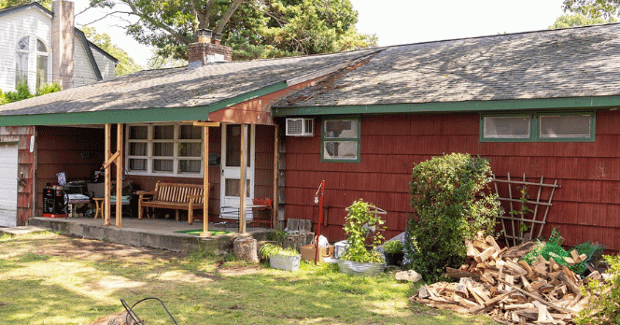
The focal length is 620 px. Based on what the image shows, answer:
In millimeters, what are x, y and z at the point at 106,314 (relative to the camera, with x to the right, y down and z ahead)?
(-2239, 1672, 6704)

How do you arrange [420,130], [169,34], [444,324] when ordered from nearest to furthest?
[444,324] < [420,130] < [169,34]

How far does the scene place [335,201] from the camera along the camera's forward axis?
37.3ft

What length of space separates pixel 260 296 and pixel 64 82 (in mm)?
19192

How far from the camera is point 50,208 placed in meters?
14.0

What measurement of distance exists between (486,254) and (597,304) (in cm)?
205

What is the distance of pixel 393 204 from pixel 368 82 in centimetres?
246

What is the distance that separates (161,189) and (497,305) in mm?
8429

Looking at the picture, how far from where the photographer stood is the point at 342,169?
37.1 feet

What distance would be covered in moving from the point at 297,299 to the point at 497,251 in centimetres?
289

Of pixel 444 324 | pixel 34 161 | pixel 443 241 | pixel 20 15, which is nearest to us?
pixel 444 324

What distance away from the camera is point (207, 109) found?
9.86 metres

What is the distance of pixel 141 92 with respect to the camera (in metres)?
13.3

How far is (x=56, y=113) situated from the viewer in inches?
498

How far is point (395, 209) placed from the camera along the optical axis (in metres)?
10.7

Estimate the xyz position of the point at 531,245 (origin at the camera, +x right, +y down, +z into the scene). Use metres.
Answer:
(3.09, 1.16, 8.73)

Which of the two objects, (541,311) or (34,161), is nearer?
(541,311)

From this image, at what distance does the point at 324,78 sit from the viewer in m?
12.5

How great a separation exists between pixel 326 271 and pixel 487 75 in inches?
168

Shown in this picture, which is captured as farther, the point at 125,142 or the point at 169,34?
the point at 169,34

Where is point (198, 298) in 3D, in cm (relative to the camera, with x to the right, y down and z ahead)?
(-139, 169, 760)

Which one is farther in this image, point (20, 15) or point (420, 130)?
point (20, 15)

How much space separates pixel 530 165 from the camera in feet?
30.9
